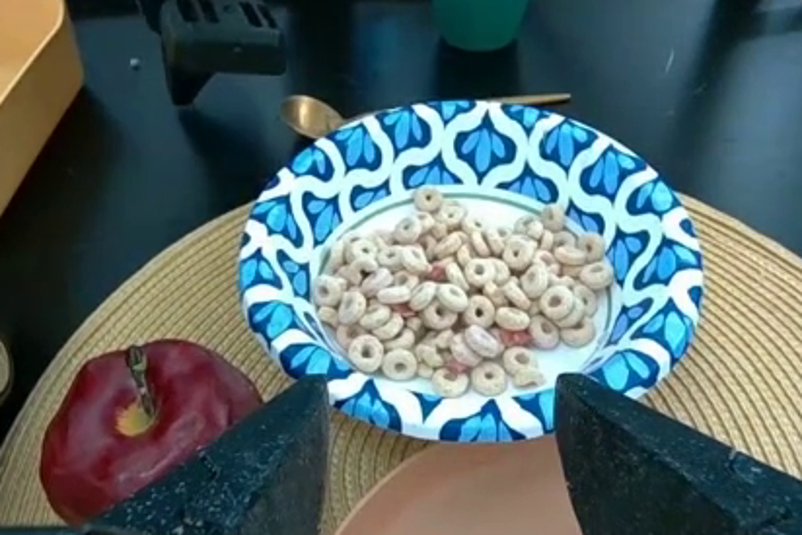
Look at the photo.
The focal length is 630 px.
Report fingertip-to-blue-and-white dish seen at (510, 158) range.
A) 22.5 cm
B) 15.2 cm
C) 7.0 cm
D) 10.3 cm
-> A
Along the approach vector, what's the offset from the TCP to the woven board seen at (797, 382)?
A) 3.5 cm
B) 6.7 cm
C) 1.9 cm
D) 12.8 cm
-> D
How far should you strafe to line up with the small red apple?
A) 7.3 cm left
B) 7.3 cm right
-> A
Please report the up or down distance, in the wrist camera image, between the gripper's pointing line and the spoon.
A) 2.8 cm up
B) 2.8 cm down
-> A
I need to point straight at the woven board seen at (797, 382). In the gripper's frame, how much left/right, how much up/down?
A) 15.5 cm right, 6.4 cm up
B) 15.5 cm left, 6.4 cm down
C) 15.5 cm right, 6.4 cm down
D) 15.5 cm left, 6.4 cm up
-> C
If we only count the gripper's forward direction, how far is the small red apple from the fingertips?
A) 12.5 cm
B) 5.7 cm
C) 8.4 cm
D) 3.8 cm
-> B
